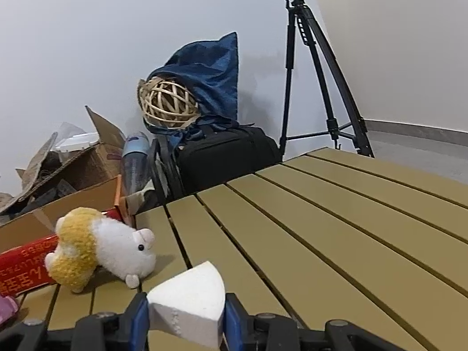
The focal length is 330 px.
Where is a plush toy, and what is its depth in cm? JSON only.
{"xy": [91, 239], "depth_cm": 35.1}
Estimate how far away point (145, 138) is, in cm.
80.9
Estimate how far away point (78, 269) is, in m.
0.37
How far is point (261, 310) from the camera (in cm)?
25.8
